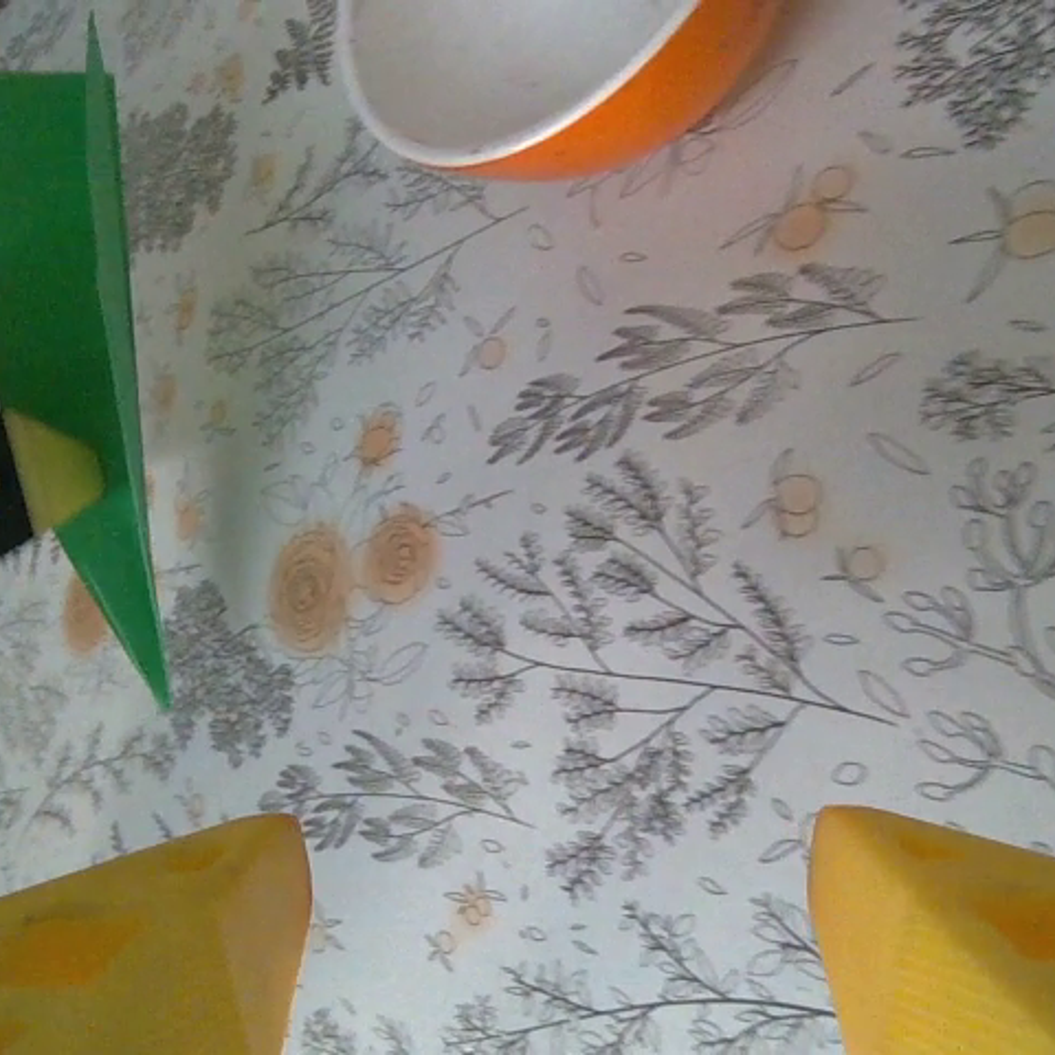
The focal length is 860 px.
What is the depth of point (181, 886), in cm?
7.3
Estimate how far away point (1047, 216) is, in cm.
16.0
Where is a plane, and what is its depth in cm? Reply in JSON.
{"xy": [27, 286], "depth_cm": 24.3}
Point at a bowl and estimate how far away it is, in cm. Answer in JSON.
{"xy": [524, 78], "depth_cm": 21.9}
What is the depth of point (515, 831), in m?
0.215
